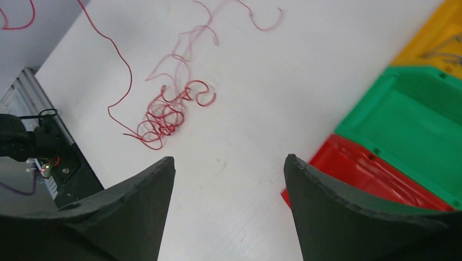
jaw tip to the yellow bin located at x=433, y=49 distance (m): 0.34
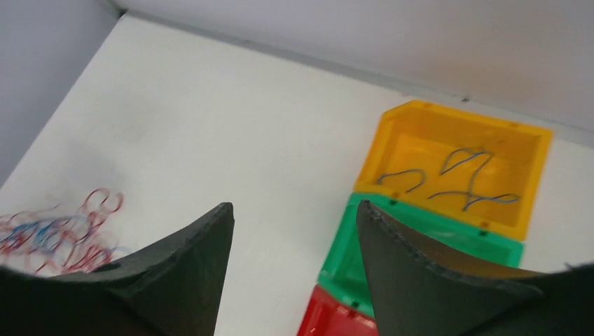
jaw tip to the yellow bin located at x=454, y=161 distance (m): 0.32
